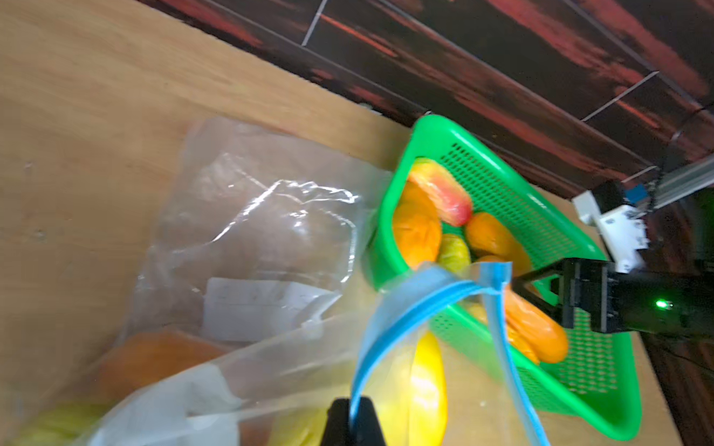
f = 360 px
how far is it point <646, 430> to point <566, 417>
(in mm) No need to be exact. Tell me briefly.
I get 193 mm.
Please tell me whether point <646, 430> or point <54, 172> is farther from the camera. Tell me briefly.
Looks like point <646, 430>.
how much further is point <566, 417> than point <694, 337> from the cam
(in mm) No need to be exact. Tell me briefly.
Point <566, 417> sits 188 mm further back.
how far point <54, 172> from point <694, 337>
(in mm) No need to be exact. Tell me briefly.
I'd say 560 mm.
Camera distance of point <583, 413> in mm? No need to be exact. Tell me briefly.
I'd say 376 mm.
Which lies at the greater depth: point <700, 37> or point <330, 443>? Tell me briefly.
Point <700, 37>.
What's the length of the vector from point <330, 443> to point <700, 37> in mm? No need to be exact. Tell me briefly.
It's about 666 mm.
